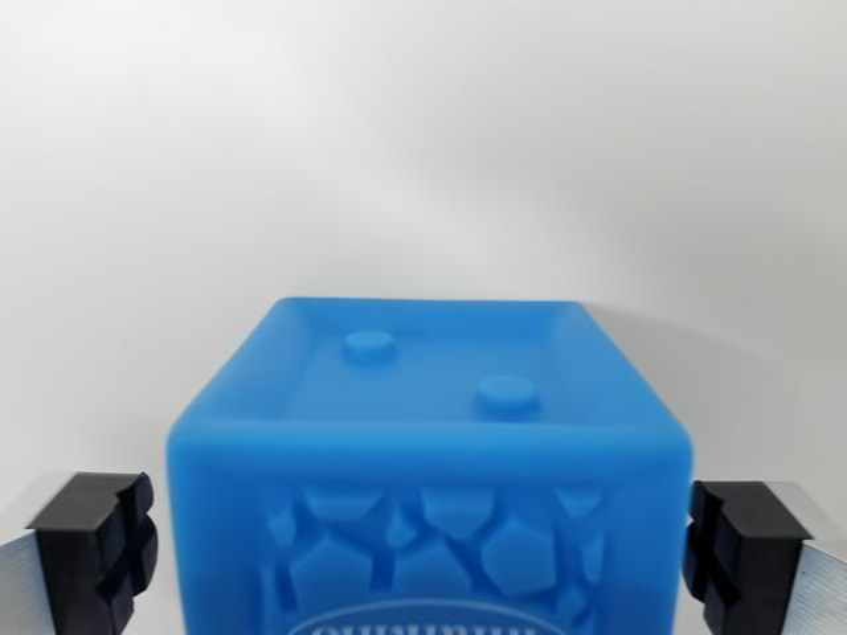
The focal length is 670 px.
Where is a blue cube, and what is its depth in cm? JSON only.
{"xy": [395, 466], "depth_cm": 7.1}
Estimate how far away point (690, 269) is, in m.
0.12
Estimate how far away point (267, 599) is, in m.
0.08
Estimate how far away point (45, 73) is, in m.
0.11
